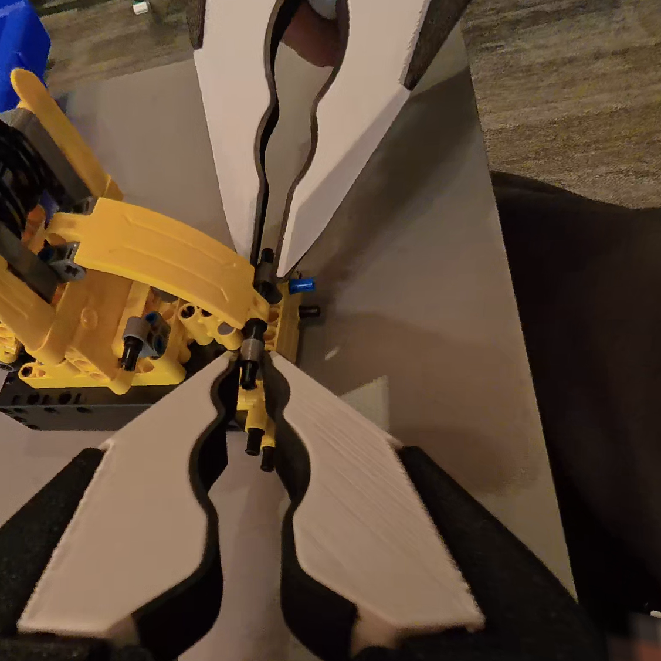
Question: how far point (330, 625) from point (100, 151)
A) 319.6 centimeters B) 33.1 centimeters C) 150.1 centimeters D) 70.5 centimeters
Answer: B) 33.1 centimeters

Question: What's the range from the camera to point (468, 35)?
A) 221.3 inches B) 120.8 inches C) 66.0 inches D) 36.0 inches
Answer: C) 66.0 inches

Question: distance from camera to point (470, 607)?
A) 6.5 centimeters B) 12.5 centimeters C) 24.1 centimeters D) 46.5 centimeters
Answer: A) 6.5 centimeters

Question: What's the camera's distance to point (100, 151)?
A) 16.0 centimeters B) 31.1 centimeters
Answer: B) 31.1 centimeters

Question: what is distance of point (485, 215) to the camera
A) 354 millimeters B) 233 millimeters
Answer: B) 233 millimeters

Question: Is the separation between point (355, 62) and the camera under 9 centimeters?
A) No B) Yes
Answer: A) No

